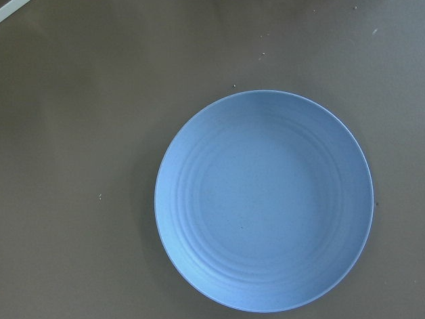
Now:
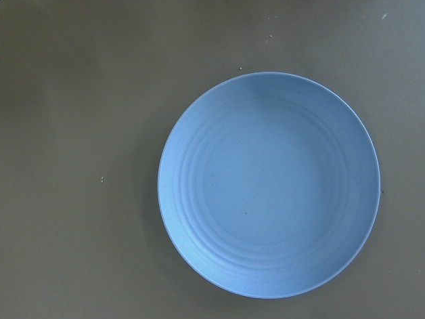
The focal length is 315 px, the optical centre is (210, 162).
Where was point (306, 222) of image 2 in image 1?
[302, 235]
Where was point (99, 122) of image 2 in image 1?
[97, 141]
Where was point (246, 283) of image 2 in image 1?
[243, 297]
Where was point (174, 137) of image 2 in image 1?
[170, 155]
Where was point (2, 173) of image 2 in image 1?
[2, 193]
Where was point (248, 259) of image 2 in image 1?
[245, 273]
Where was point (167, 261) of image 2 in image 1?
[165, 276]
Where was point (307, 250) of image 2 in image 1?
[303, 264]
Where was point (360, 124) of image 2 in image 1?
[352, 138]
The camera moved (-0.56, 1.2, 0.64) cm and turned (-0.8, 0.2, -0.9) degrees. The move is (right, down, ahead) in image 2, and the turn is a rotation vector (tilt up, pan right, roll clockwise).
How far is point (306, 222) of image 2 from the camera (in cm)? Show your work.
Match in image 1: (302, 235)
Lens distortion: small
Corrected for the turn = (302, 235) rotated by (0.8, -0.2, 0.9) degrees = (299, 232)
Shift in y = 232 - 222 = 10 px
Pixels from centre = 232 - 162 = 70 px
Depth = (focal length * move down - pixels from centre * move ahead) / shift = (315 * 1.2 - 70 * 0.64) / 10 = (378 - 44.8) / 10 = 333.2 / 10 = 33.3 cm
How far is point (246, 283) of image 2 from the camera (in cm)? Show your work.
Match in image 1: (243, 297)
Lens distortion: small
Corrected for the turn = (243, 297) rotated by (0.8, -0.2, 0.9) degrees = (240, 292)
Shift in y = 292 - 283 = 9 px, too small to triangulate
Depth ~ 31.8 cm
